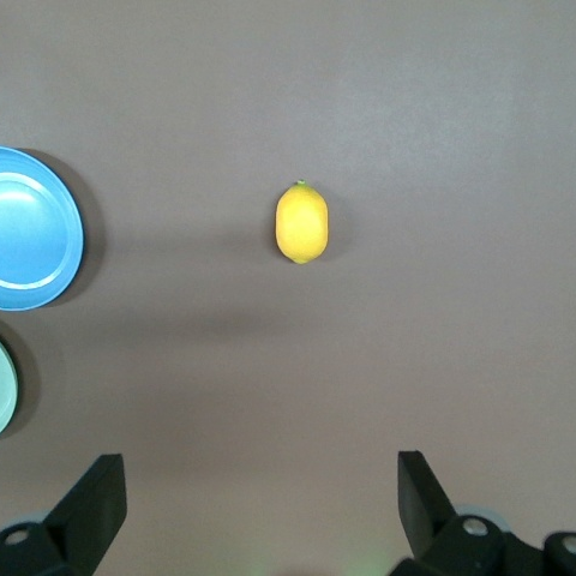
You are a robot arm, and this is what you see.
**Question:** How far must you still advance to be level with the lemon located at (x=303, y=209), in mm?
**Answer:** 343 millimetres

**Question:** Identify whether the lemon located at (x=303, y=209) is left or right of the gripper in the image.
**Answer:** right

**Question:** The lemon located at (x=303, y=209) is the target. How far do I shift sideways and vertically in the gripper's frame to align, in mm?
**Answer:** 24 millimetres right, then 106 millimetres up

